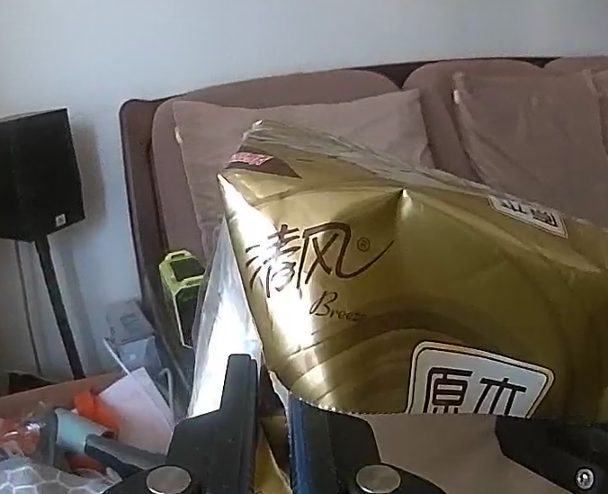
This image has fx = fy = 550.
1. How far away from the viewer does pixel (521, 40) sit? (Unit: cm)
Approximately 165.6 centimetres.
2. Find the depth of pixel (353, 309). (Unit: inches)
Roughly 3.7 inches.
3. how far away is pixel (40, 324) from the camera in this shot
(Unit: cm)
About 107.1 centimetres.
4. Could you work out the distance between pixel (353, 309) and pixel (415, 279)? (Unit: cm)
About 1.2 centimetres apart.
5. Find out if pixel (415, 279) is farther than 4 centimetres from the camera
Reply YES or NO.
YES
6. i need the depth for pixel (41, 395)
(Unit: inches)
Roughly 31.1 inches from the viewpoint.
